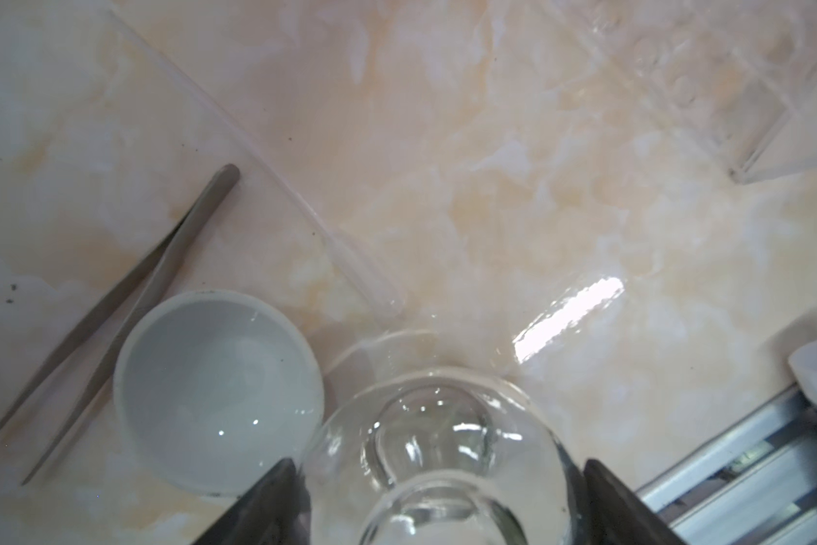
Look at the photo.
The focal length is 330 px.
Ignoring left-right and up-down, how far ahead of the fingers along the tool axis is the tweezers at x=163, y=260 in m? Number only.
0.055
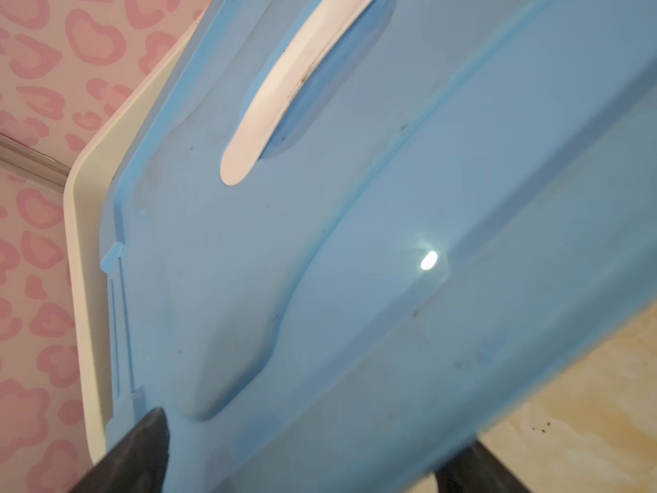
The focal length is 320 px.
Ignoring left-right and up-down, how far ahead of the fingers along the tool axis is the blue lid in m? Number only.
0.006
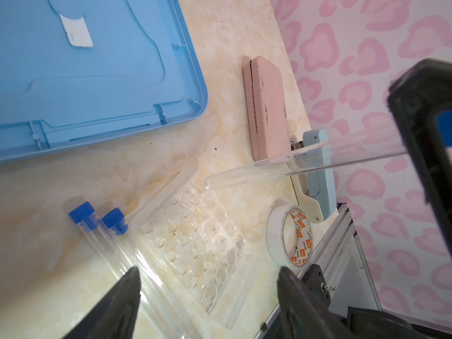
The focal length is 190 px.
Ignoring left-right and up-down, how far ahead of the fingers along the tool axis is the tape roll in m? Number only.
0.166
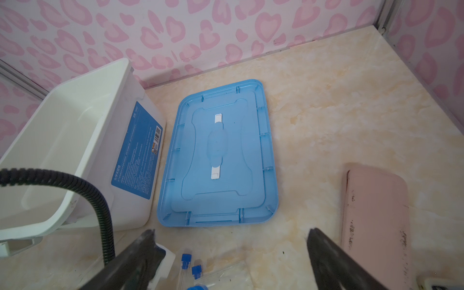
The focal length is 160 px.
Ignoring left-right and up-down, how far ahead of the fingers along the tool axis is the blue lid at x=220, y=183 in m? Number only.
0.201
